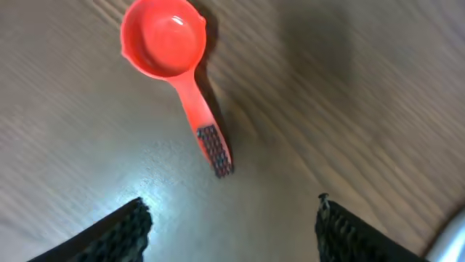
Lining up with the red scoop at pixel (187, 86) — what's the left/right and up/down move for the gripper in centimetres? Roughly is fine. 4 centimetres left and 2 centimetres up
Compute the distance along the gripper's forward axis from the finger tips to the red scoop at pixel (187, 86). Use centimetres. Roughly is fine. About 12 centimetres
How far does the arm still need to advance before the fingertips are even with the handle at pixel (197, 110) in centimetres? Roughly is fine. About 11 centimetres
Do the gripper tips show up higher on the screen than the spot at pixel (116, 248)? Yes
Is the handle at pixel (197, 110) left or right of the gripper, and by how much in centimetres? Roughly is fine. 3 centimetres left
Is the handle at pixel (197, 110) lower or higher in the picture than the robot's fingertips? Higher
